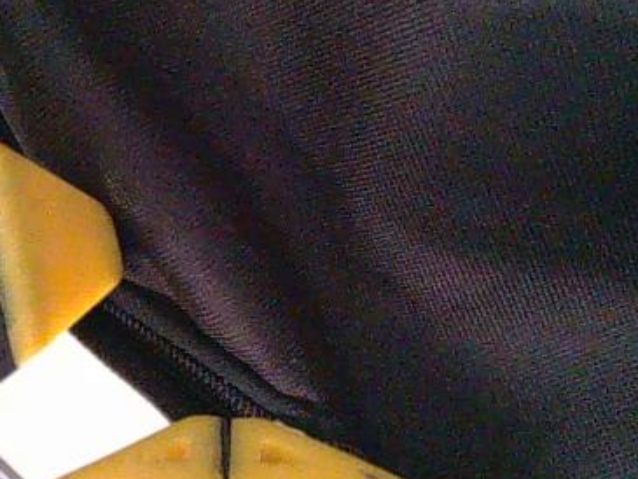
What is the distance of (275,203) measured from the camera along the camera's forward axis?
0.443 feet

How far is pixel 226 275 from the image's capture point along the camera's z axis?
13.6cm

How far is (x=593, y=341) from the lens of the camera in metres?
0.126

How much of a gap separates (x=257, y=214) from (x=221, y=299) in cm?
1.8

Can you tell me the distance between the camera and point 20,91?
0.468 ft

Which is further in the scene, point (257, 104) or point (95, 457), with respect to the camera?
point (95, 457)

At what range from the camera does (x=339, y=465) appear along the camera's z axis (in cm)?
7.9

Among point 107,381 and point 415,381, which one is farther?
point 107,381

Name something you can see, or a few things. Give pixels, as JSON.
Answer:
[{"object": "bag", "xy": [451, 118]}]

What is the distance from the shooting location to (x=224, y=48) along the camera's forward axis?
131mm

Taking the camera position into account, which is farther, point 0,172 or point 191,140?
point 191,140

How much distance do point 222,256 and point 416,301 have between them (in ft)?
0.125

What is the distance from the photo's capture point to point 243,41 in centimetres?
13.0

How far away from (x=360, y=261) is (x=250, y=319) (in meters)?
0.024

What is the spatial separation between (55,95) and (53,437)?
0.185 m

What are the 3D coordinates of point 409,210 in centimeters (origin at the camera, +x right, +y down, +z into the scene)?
(1.6, -0.5, 12.9)

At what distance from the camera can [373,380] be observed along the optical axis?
13.7 centimetres

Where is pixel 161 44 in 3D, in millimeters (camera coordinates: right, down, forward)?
(-32, -39, 133)
